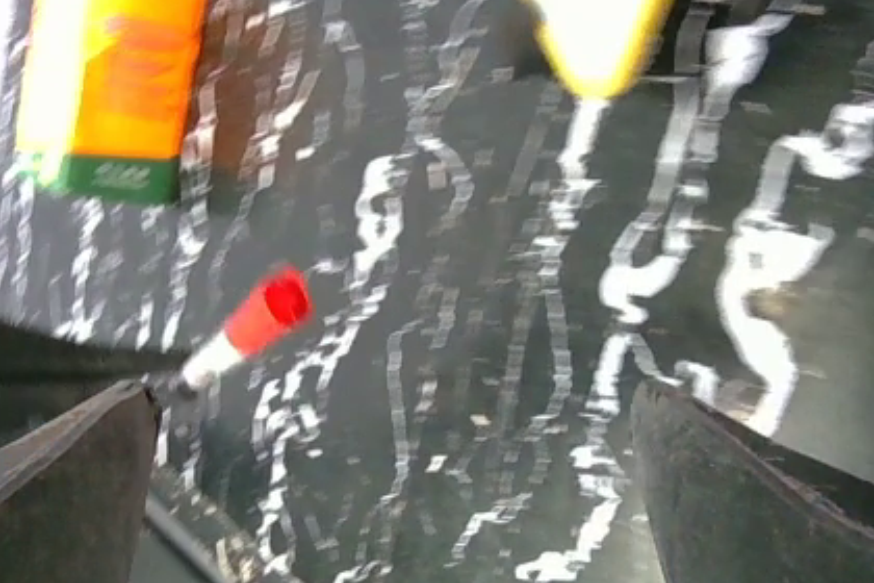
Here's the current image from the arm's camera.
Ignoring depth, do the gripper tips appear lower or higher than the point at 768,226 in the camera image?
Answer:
Lower.
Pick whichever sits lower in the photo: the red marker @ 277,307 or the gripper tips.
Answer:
The gripper tips.
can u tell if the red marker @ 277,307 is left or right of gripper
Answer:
Left.
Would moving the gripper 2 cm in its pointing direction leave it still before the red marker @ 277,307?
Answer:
Yes.
